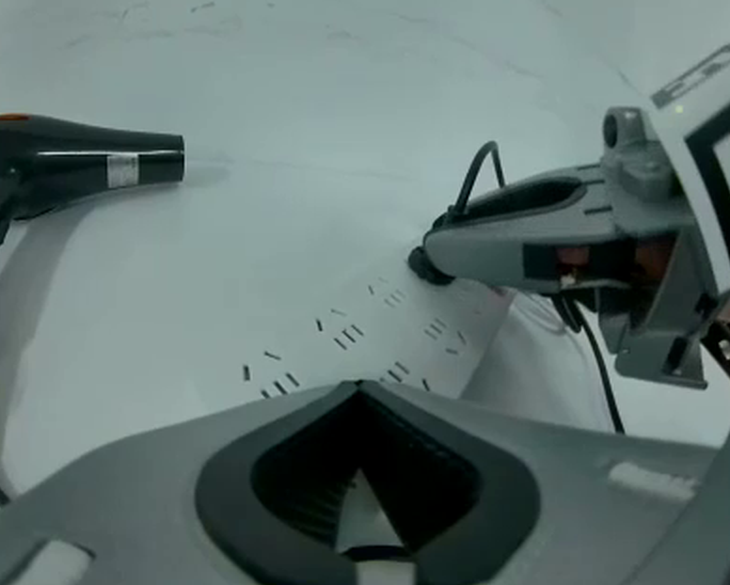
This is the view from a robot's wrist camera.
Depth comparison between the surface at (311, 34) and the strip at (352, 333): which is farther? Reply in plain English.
The surface at (311, 34) is more distant.
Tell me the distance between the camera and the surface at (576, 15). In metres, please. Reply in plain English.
Approximately 0.248 meters.
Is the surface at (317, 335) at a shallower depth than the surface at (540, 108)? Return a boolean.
True
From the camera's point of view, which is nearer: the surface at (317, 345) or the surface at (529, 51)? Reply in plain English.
Closer: the surface at (317, 345)
